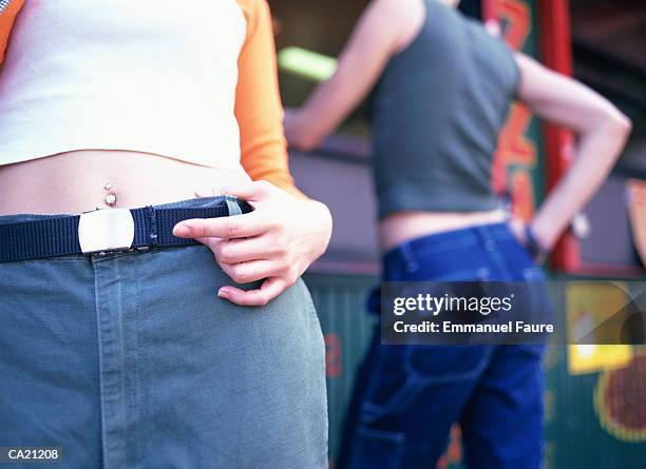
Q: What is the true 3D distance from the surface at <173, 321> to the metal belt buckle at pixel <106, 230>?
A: Straight line: 109 mm.
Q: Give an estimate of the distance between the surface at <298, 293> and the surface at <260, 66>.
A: Best guess: 287 mm.
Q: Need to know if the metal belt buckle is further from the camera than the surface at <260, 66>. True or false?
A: false
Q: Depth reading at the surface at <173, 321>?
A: I'd estimate 1026 mm.
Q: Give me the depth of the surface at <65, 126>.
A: The depth is 1053 mm.
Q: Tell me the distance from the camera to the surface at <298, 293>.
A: It's roughly 1127 mm from the lens.
